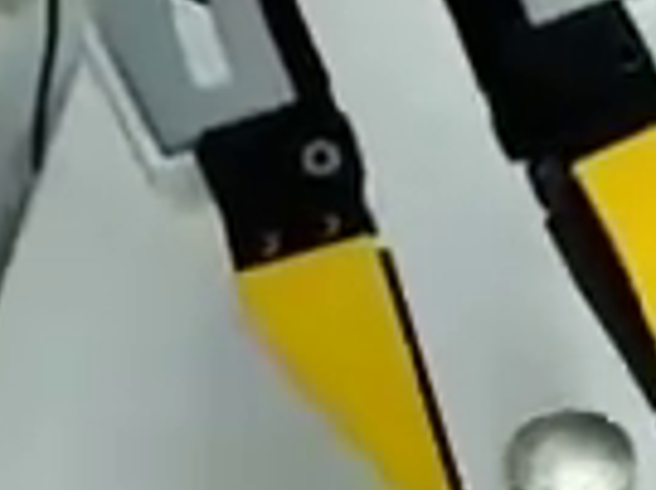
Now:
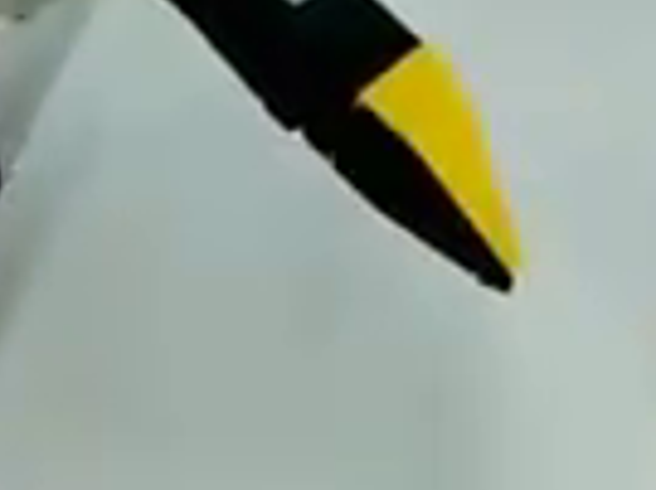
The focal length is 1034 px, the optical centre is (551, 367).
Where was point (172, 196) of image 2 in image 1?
hidden
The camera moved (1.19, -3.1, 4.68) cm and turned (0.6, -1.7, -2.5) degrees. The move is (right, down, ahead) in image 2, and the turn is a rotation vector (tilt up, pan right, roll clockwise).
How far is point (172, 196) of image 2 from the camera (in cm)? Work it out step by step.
Match in image 1: hidden, so can't triangulate
Depth by eye ≈ 29.8 cm
